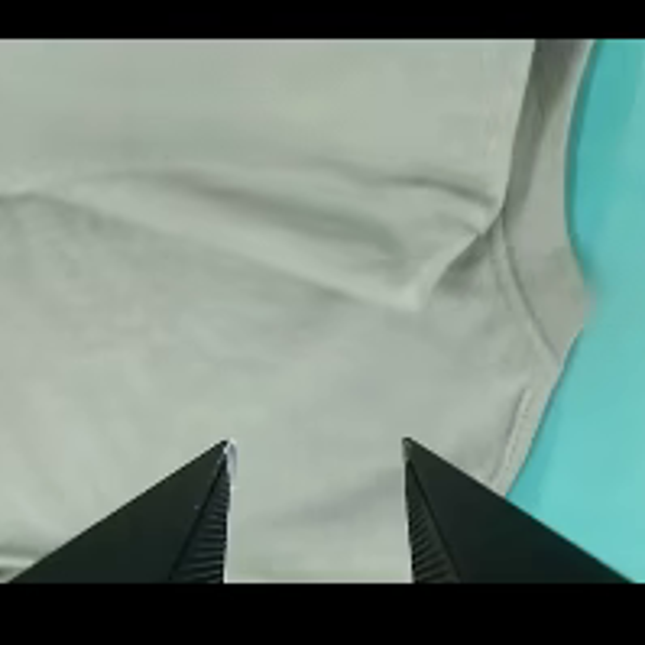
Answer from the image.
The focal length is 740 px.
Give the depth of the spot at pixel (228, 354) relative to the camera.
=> 32 cm
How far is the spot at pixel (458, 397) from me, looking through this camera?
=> 31 cm
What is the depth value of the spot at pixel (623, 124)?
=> 28 cm
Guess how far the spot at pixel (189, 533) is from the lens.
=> 13 cm
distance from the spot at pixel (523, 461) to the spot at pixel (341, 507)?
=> 8 cm
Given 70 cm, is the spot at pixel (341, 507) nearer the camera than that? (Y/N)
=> Y
